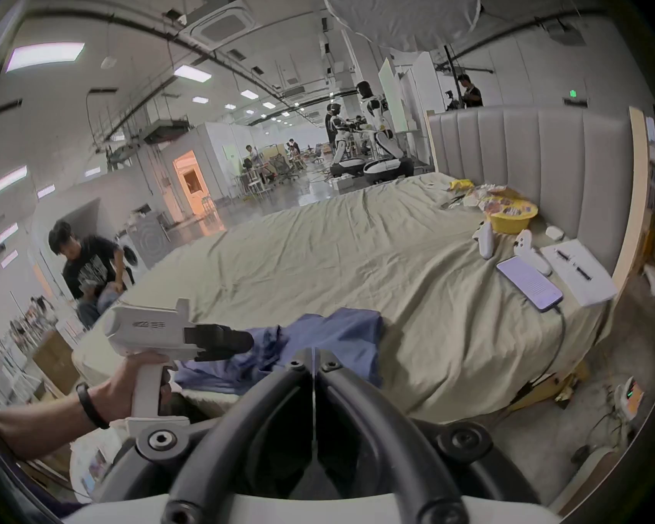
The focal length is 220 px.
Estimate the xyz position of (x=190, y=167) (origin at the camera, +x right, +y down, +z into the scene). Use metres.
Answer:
(-4.779, -3.321, 6.166)

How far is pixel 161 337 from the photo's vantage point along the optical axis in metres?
0.228

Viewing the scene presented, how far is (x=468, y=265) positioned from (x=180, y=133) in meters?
8.550

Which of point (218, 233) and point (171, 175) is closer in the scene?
point (218, 233)

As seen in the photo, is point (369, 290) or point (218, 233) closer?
point (369, 290)

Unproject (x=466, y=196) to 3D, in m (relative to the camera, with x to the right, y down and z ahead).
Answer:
(0.510, -0.233, 0.673)

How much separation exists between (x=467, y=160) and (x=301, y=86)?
26.377ft

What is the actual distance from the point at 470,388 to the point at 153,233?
336.9 centimetres

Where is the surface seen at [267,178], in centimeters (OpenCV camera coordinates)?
(-182.5, -256.1, 620.2)

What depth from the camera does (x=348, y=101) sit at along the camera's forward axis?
605.0 centimetres

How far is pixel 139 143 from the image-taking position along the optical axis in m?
4.875

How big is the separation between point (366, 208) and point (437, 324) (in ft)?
2.173

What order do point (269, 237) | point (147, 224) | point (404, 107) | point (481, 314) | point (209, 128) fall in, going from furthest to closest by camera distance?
point (209, 128) → point (404, 107) → point (147, 224) → point (269, 237) → point (481, 314)

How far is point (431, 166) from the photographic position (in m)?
3.228

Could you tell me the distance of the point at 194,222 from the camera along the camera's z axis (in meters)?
5.787

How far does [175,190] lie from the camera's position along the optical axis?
6.362 m

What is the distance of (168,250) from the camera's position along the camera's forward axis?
2597 mm

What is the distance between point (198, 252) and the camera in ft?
3.607

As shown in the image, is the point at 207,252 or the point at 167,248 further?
the point at 167,248

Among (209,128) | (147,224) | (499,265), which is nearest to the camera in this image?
(499,265)

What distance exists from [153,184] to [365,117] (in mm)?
7458

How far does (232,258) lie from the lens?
83.9 cm

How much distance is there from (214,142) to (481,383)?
26.446 feet
